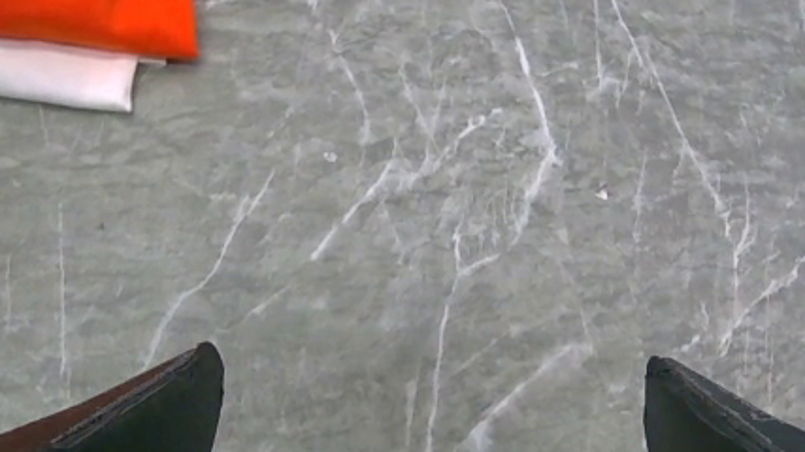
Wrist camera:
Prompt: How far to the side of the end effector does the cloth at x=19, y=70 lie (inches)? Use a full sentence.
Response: In the left-right direction, the cloth at x=19, y=70 is displaced from the claw by 8.7 in left.

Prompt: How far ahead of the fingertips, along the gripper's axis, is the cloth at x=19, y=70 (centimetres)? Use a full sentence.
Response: Ignoring sideways offset, the cloth at x=19, y=70 is ahead of the fingertips along the gripper's axis by 23.5 cm.

